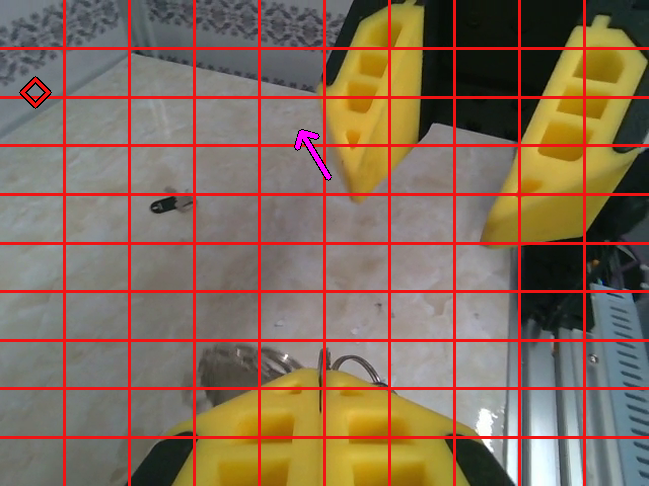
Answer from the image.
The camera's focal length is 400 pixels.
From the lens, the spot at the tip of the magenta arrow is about 605 millimeters away.
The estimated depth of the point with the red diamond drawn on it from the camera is 633 millimeters.
